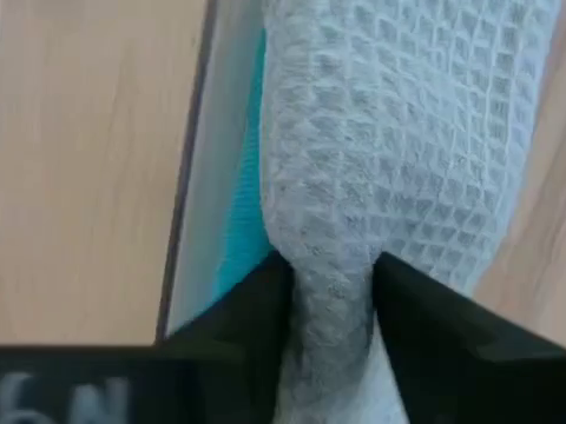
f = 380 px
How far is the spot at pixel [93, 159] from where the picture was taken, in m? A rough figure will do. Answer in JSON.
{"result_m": 0.16}

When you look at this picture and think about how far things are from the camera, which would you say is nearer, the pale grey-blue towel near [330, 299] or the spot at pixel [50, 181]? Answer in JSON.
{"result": "pale grey-blue towel near [330, 299]"}

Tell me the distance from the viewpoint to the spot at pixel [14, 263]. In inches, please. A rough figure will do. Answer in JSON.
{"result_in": 6}

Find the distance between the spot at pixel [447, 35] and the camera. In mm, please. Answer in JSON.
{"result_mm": 101}

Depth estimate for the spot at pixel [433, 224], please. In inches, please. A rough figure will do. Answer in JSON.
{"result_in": 4}

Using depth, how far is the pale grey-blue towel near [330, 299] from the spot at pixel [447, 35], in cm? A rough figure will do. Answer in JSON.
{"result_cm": 8}

